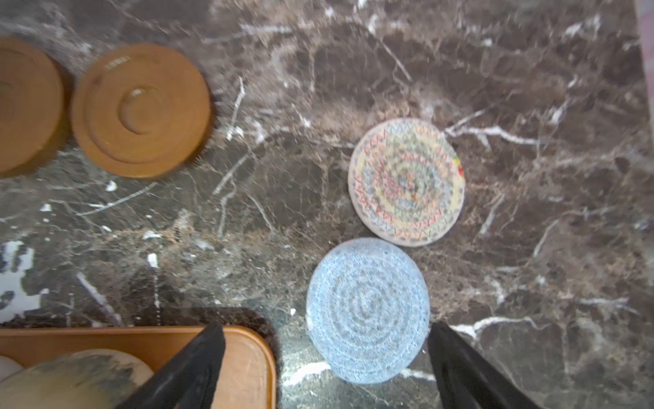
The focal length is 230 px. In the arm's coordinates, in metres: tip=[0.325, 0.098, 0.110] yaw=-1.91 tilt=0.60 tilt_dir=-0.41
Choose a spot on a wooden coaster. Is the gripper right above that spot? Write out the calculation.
Wooden coaster: pixel (141, 104)
Spot straight below the gripper: (316, 285)
Gap right in the picture ≈ -0.148 m
Gap up in the picture ≈ 0.142 m
Picture right, in the arm's axes = (cos(yaw), sin(yaw)) = (cos(-1.91), sin(-1.91)) = (-0.333, -0.943)
Picture up, in the arm's axes = (-sin(yaw), cos(yaw)) = (0.943, -0.333)
Move = gap right · picture right + gap up · picture up = -0.148 · (-0.333, -0.943) + 0.142 · (0.943, -0.333) = (0.183, 0.092) m
New position = tip + move = (0.325, 0.098) + (0.183, 0.092) = (0.508, 0.190) m
Length of the move = √(0.183² + 0.092²) = 0.205 m
Lined up (within 0.02 m)? 0.205 ≥ 0.02, so no
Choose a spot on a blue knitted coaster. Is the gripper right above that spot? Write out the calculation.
Blue knitted coaster: pixel (366, 297)
Spot straight below the gripper: (316, 285)
Gap right in the picture ≈ 0.042 m
Gap up in the picture ≈ -0.010 m
Picture right, in the arm's axes = (cos(yaw), sin(yaw)) = (cos(-1.91), sin(-1.91)) = (-0.333, -0.943)
Picture up, in the arm's axes = (-sin(yaw), cos(yaw)) = (0.943, -0.333)
Move = gap right · picture right + gap up · picture up = 0.042 · (-0.333, -0.943) + (-0.010) · (0.943, -0.333) = (-0.023, -0.036) m
New position = tip + move = (0.325, 0.098) + (-0.023, -0.036) = (0.302, 0.062) m
Length of the move = √((-0.023)² + (-0.036)²) = 0.043 m
Lined up (within 0.02 m)? 0.043 ≥ 0.02, so no
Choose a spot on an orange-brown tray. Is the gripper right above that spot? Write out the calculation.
Orange-brown tray: pixel (246, 388)
Spot straight below the gripper: (316, 285)
Gap right in the picture ≈ -0.055 m
Gap up in the picture ≈ -0.072 m
Picture right, in the arm's axes = (cos(yaw), sin(yaw)) = (cos(-1.91), sin(-1.91)) = (-0.333, -0.943)
Picture up, in the arm's axes = (-sin(yaw), cos(yaw)) = (0.943, -0.333)
Move = gap right · picture right + gap up · picture up = -0.055 · (-0.333, -0.943) + (-0.072) · (0.943, -0.333) = (-0.050, 0.076) m
New position = tip + move = (0.325, 0.098) + (-0.050, 0.076) = (0.275, 0.174) m
Length of the move = √((-0.050)² + 0.076²) = 0.091 m
Lined up (within 0.02 m)? 0.091 ≥ 0.02, so no
